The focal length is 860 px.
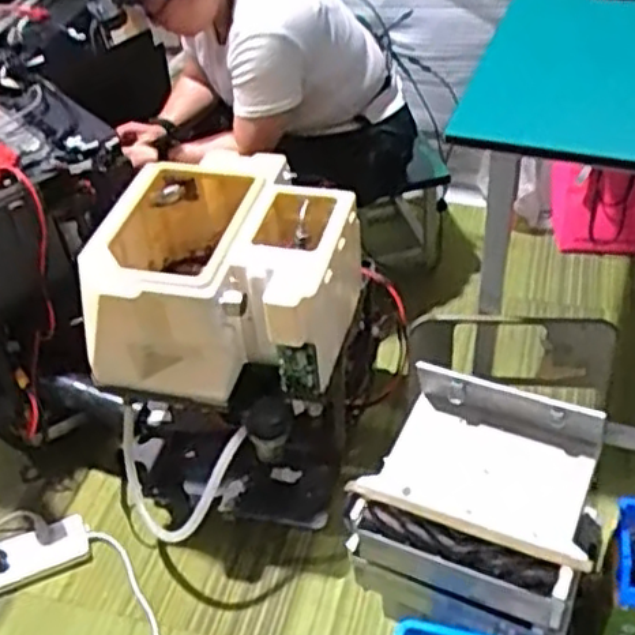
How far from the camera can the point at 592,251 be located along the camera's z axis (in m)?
2.06

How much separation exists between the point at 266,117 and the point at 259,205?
12.38 inches

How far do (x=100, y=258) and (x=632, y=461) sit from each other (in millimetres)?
1022

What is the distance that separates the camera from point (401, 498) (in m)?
1.17

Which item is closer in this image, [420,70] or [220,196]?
[220,196]

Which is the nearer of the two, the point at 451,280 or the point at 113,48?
the point at 113,48

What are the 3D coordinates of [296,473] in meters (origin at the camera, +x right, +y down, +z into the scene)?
(-0.037, 0.272, 1.501)

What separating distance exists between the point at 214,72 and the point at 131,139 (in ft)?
0.69

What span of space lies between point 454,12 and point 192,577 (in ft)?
4.70

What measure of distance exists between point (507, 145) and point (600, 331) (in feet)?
1.28

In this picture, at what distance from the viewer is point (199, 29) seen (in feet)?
5.16

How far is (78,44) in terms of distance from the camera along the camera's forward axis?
1940mm

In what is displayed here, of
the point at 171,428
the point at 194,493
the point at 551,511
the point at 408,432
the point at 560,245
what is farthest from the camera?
the point at 560,245

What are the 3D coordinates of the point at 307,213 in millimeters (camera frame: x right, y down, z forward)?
(-17, -168, 1388)

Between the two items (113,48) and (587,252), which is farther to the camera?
(587,252)

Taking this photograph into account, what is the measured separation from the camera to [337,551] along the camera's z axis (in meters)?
1.51

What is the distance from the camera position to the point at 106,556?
5.126 ft

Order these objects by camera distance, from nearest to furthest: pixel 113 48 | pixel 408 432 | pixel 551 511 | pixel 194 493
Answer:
pixel 551 511 < pixel 408 432 < pixel 194 493 < pixel 113 48

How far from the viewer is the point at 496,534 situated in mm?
1090

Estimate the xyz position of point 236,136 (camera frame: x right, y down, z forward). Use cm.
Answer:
(-15.0, -33.5, 159.5)

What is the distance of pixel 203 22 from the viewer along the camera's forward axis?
154.5 centimetres

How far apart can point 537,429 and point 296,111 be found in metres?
0.77

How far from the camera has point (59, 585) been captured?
1531mm
